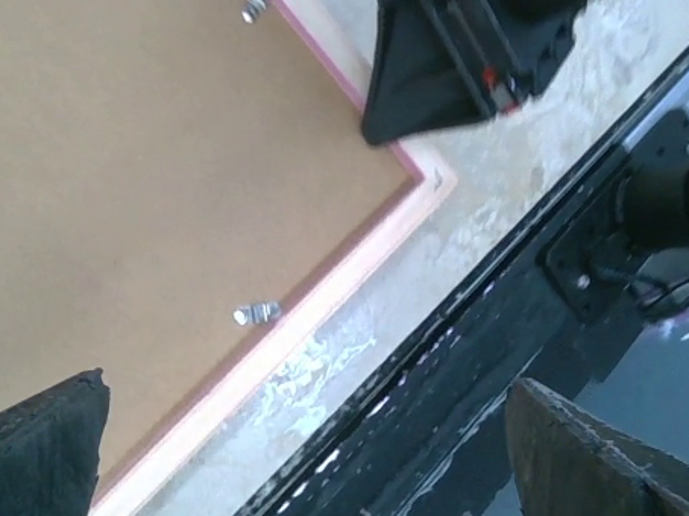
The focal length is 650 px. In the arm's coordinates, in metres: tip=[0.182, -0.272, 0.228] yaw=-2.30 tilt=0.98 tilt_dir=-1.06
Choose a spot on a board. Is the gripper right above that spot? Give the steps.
Board: at (31, 163)
Spot straight below the gripper: (145, 348)
Gap right in the image: about -0.057 m
Gap up in the image: about 0.090 m
Image right, in the arm's axes = (cos(yaw), sin(yaw)) = (cos(-2.30), sin(-2.30)) = (-0.666, -0.746)
Image up, in the arm's axes = (-sin(yaw), cos(yaw)) = (0.746, -0.666)
Move = gap right * image right + gap up * image up = -0.057 * (-0.666, -0.746) + 0.090 * (0.746, -0.666) = (0.105, -0.017) m
New position = tip + move = (0.182, -0.272) + (0.105, -0.017) = (0.287, -0.289) m
Distance to move = sqrt(0.105^2 + (-0.017)^2) = 0.106 m
Lined up (within 0.02 m)? 0.106 >= 0.02, so no
